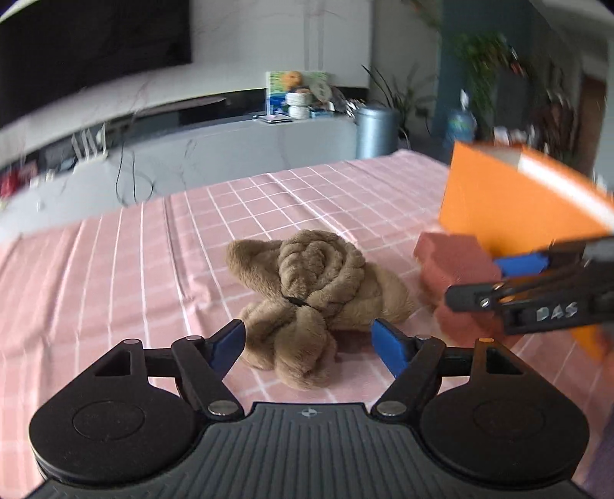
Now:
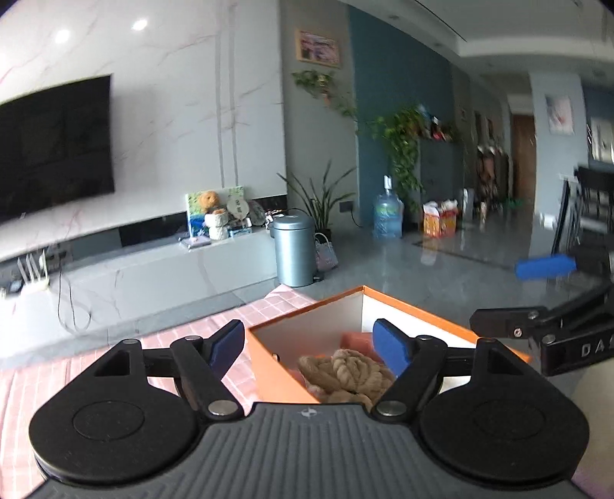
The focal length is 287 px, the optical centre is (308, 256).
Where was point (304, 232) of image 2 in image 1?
[389, 122]
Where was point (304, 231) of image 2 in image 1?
[389, 121]
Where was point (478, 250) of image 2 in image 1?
hidden
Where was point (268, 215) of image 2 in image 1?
[349, 103]
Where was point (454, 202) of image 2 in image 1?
[522, 134]
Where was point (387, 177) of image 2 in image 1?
[463, 92]
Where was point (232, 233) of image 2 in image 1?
[314, 114]
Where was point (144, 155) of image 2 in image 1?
[225, 30]
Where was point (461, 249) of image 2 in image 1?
hidden
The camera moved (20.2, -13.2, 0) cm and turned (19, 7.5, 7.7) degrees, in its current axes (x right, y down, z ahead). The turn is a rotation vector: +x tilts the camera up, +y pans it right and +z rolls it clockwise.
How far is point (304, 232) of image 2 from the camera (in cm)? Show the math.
In image 1: (389, 122)
Lens distortion: too large to triangulate
Depth ≈ 162.5 cm
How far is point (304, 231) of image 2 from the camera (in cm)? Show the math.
In image 1: (389, 121)
Lens distortion: too large to triangulate
Depth ≈ 162.3 cm
